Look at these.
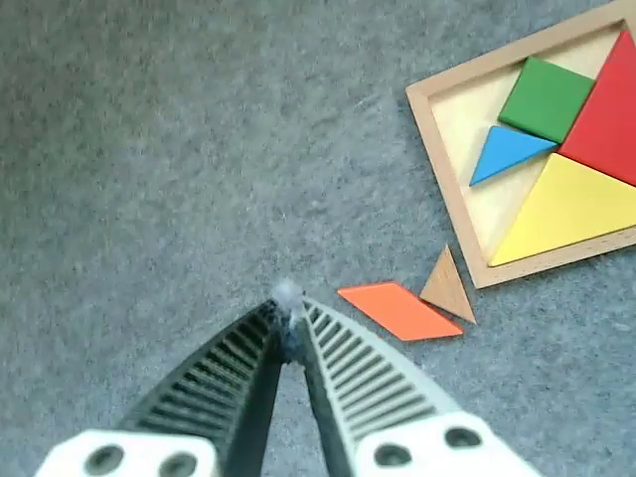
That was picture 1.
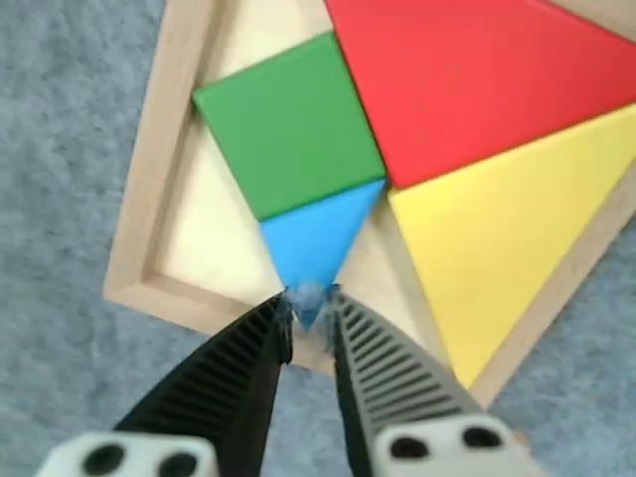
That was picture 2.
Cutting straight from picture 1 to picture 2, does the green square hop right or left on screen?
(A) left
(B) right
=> A
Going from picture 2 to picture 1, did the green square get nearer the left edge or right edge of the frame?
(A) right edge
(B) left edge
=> A
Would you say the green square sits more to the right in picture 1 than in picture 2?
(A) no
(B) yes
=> B
